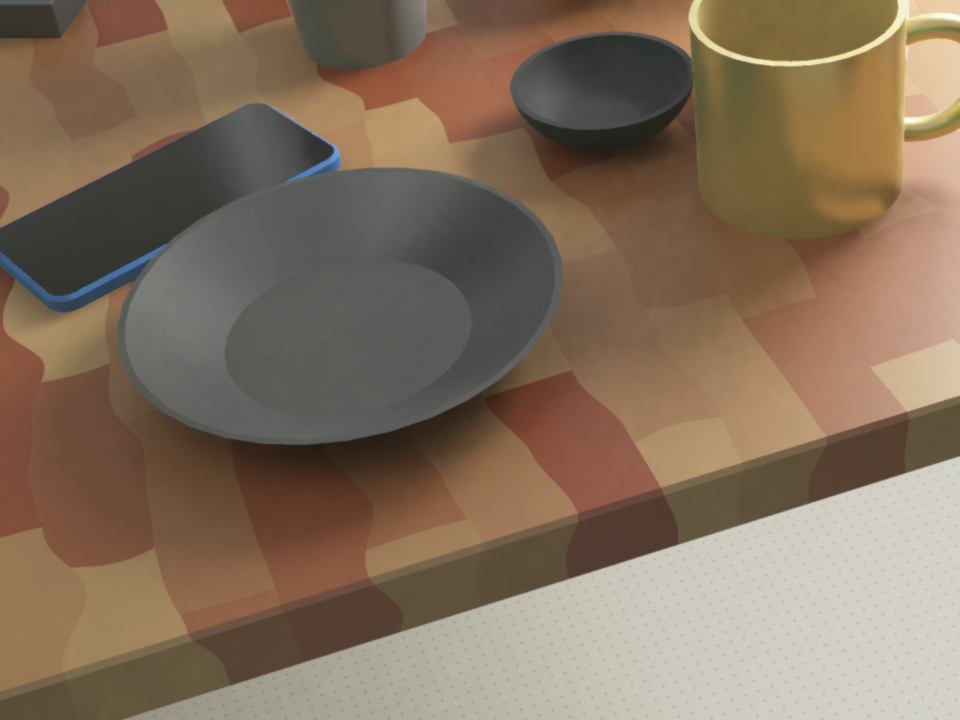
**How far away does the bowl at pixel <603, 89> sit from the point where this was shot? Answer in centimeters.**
85.5 centimeters or so.

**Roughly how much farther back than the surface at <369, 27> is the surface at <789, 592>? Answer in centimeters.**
Close to 66.3 centimeters.

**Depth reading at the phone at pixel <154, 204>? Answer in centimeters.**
The depth is 82.1 centimeters.

